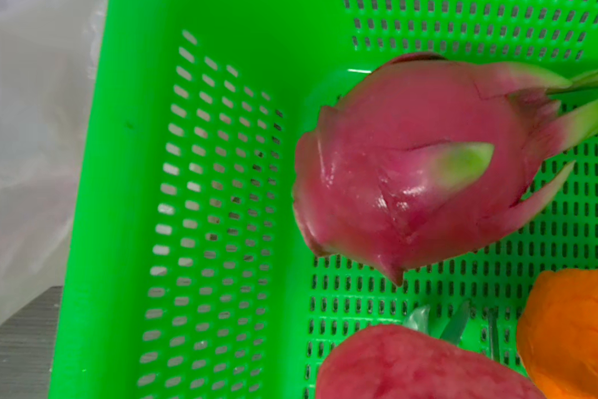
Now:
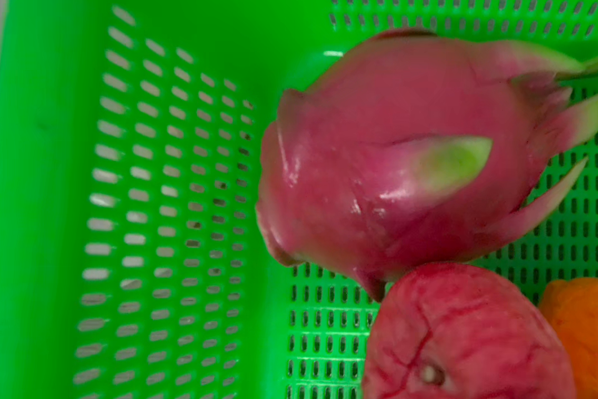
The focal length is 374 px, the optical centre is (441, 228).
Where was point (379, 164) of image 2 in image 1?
[402, 166]
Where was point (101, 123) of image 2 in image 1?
[170, 125]
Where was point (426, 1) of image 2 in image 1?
[437, 28]
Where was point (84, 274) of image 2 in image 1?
[154, 250]
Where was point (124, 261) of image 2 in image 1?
[182, 242]
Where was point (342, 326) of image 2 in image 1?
[357, 312]
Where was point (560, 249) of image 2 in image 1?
[552, 246]
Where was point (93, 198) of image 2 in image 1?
[162, 187]
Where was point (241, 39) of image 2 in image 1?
[277, 57]
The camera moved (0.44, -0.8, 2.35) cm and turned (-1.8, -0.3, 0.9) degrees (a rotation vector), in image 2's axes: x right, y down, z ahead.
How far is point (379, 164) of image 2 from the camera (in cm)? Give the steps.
Match in image 1: (402, 166)
Lens distortion: small
Without the rotation = (402, 166) rotated by (1.8, 0.3, -0.9) degrees = (403, 155)
Disparity in x = 403 − 379 = 24 px
Pixels from centre = 403 − 441 = -38 px
Depth = (focal length × move right − pixels from centre × move ahead) ÷ disparity = (374 × 0.44 − (-38) × 2.35) ÷ 24 = (164.56 − (-89.3)) ÷ 24 = 253.86 ÷ 24 = 10.6 cm
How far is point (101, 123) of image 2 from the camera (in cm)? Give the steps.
Match in image 1: (170, 125)
Lens distortion: small, but non-square pixels can throw off triangulation
Depth ≈ 11.8 cm
